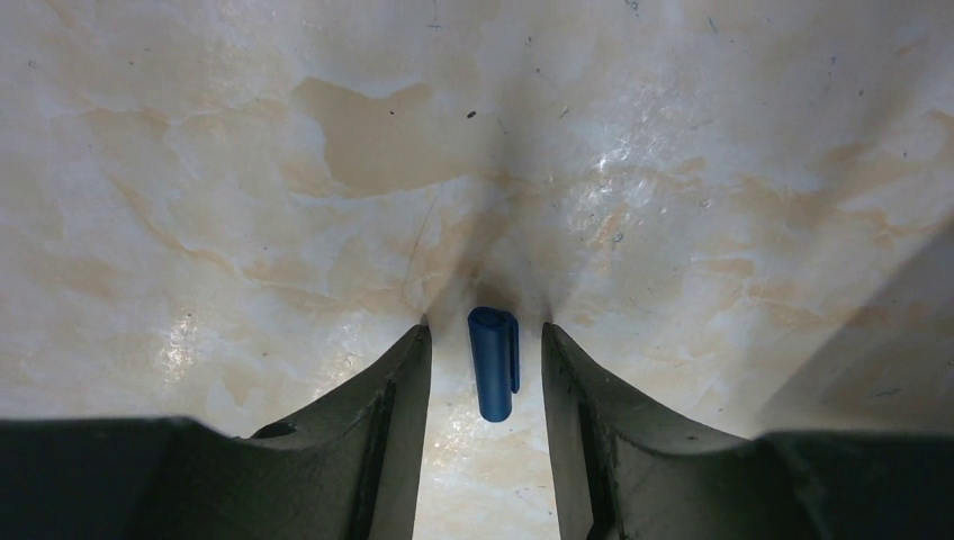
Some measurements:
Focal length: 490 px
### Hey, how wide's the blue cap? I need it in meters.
Around 0.015 m

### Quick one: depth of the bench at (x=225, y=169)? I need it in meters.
Around 0.123 m

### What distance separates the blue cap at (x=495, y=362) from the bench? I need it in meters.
Around 0.090 m

